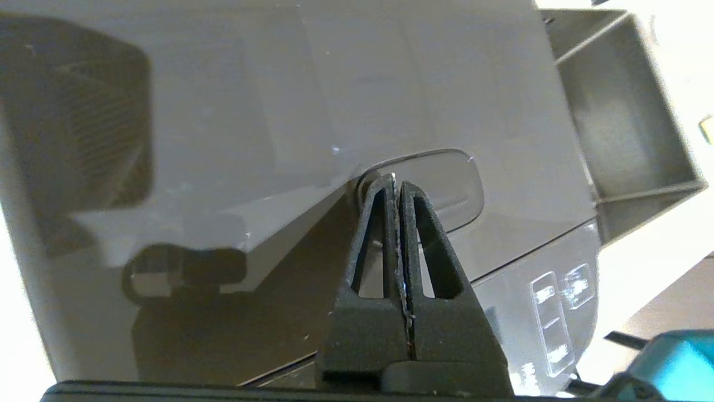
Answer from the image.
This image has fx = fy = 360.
1. Give the depth of the spot at pixel (317, 109) relative to the camera.
6 in
2. the camera and the spot at pixel (370, 154) more than 10 in apart?
No
3. Next: the spot at pixel (169, 172) or the spot at pixel (530, 266), which is closer to the camera?
The spot at pixel (169, 172)
4. Quick check: how far is the spot at pixel (225, 302) from the spot at pixel (370, 154)?
3 in
5. What depth would a depth sensor at the camera report for the spot at pixel (202, 157)?
5 in
6. Camera distance of the spot at pixel (225, 302)?
5 in
